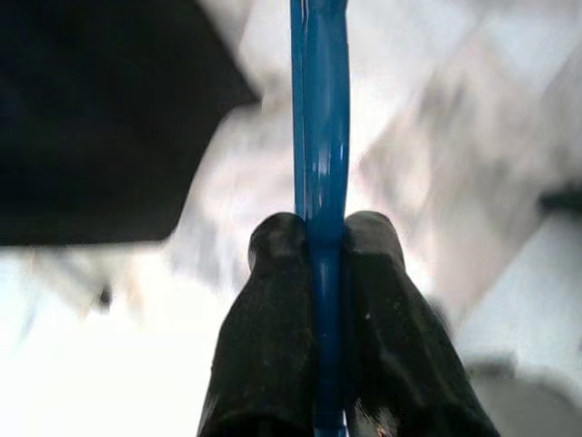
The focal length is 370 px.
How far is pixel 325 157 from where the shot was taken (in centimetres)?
7.8

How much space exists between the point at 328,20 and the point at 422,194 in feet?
1.866

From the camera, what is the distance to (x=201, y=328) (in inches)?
25.78

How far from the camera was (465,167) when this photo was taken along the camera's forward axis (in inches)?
23.42

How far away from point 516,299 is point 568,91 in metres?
0.345

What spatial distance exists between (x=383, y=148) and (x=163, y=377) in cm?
56.2

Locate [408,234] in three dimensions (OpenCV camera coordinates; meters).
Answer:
(0.195, 0.021, 0.599)

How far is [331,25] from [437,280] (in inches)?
22.52

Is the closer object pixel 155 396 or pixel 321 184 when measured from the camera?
pixel 321 184

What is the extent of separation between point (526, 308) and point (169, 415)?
62.1cm

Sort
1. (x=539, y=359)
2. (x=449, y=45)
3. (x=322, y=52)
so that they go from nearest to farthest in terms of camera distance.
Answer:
(x=322, y=52), (x=539, y=359), (x=449, y=45)

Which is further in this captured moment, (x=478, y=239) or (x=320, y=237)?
(x=478, y=239)

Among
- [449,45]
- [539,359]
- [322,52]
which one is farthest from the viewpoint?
[449,45]

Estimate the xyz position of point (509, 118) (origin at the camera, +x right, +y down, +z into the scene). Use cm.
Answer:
(35.9, -16.9, 59.0)

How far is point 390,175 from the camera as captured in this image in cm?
61.5

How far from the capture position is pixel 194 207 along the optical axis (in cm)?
67.7

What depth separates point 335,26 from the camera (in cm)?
7.6

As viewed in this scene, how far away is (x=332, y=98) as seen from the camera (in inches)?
3.02

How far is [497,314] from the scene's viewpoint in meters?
0.559

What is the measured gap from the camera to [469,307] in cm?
56.8

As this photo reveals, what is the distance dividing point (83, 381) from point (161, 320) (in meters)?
0.196

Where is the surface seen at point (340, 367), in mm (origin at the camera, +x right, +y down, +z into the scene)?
(10, 28, 71)
